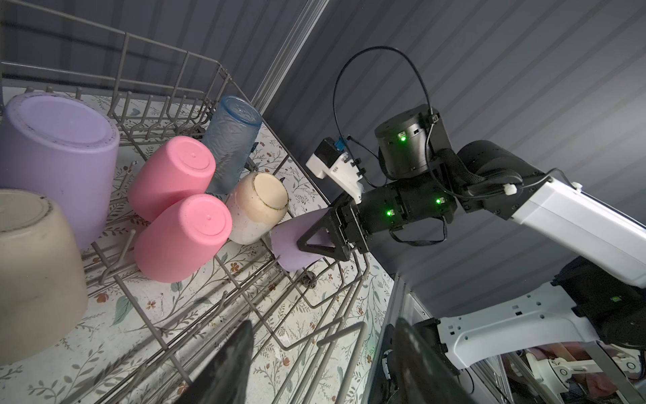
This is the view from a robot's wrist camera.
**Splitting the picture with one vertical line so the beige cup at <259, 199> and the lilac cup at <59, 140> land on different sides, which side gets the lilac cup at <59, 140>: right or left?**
left

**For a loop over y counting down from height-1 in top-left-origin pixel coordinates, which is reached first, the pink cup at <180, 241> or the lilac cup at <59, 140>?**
the pink cup

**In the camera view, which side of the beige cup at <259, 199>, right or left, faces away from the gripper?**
left

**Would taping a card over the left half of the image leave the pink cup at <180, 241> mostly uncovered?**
no

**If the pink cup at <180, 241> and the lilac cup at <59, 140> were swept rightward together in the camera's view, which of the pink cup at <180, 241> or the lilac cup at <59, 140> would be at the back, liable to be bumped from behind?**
the lilac cup

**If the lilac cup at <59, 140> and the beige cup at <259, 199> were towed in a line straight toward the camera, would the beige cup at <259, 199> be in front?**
no

